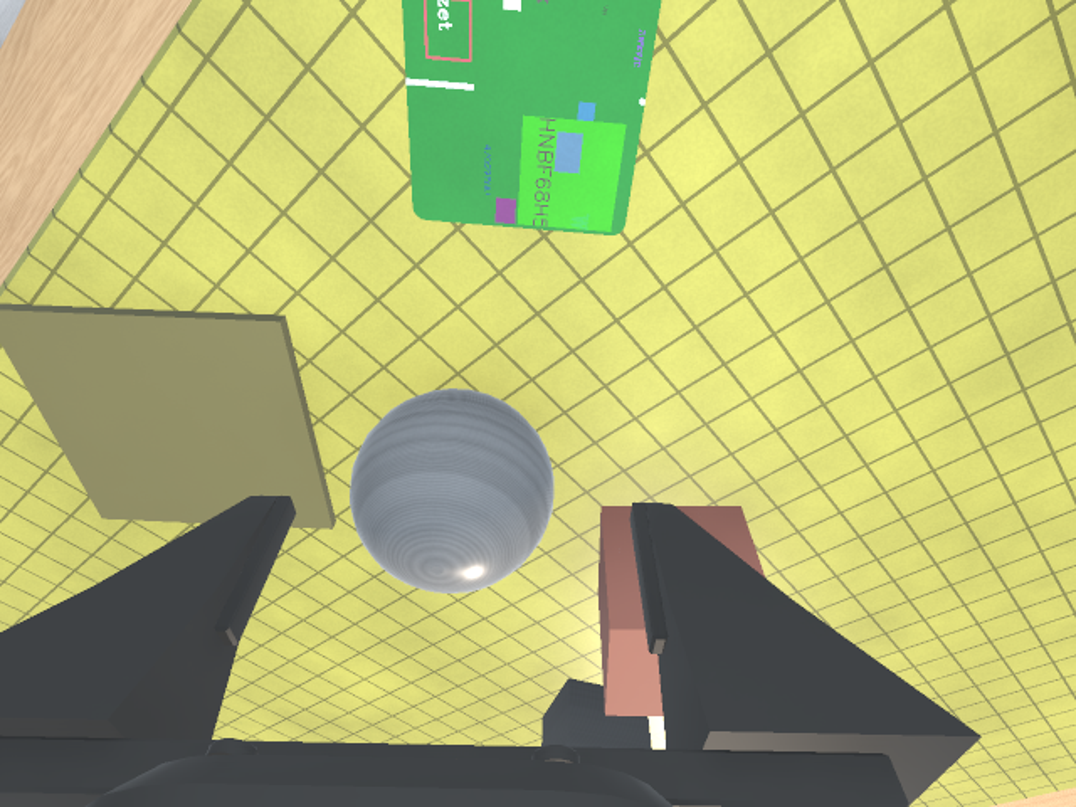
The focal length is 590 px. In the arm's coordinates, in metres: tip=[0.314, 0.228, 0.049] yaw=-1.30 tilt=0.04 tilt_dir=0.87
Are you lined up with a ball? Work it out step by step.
Ball: at (451, 491)
Where the gripper would land: (495, 334)
Error right in the picture: about -0.006 m
Error up in the picture: about -0.015 m
Picture right, in the arm's axes = (cos(yaw), sin(yaw)) = (cos(-1.30), sin(-1.30)) = (0.267, -0.964)
Picture up, in the arm's axes = (-sin(yaw), cos(yaw)) = (0.964, 0.267)
Move = error right * picture right + error up * picture up = -0.006 * (0.267, -0.964) + (-0.015) * (0.964, 0.267) = (-0.016, 0.002) m
Target = tip + move = (0.314, 0.228) + (-0.016, 0.002) = (0.298, 0.230) m
Distance to move = sqrt((-0.016)^2 + 0.002^2) = 0.016 m
Lined up (within 0.02 m)? 0.016 < 0.02, so yes
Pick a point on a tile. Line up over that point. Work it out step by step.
Tile: at (172, 409)
Where the gripper would land: (495, 334)
Error right in the picture: about -0.101 m
Error up in the picture: about -0.028 m
Picture right, in the arm's axes = (cos(yaw), sin(yaw)) = (cos(-1.30), sin(-1.30)) = (0.267, -0.964)
Picture up, in the arm's axes = (-sin(yaw), cos(yaw)) = (0.964, 0.267)
Move = error right * picture right + error up * picture up = -0.101 * (0.267, -0.964) + (-0.028) * (0.964, 0.267) = (-0.054, 0.090) m
Target = tip + move = (0.314, 0.228) + (-0.054, 0.090) = (0.260, 0.318) m
Distance to move = sqrt((-0.054)^2 + 0.090^2) = 0.105 m
Lined up before the move (within 0.02 m)? 0.105 >= 0.02, so no
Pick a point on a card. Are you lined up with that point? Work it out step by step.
Card: at (527, 110)
Where the gripper would land: (495, 334)
Error right in the picture: about 0.009 m
Error up in the picture: about 0.059 m
Picture right, in the arm's axes = (cos(yaw), sin(yaw)) = (cos(-1.30), sin(-1.30)) = (0.267, -0.964)
Picture up, in the arm's axes = (-sin(yaw), cos(yaw)) = (0.964, 0.267)
Move = error right * picture right + error up * picture up = 0.009 * (0.267, -0.964) + 0.059 * (0.964, 0.267) = (0.059, 0.007) m
Target = tip + move = (0.314, 0.228) + (0.059, 0.007) = (0.373, 0.235) m
Distance to move = sqrt(0.059^2 + 0.007^2) = 0.059 m
Lined up (within 0.02 m)? 0.059 >= 0.02, so no
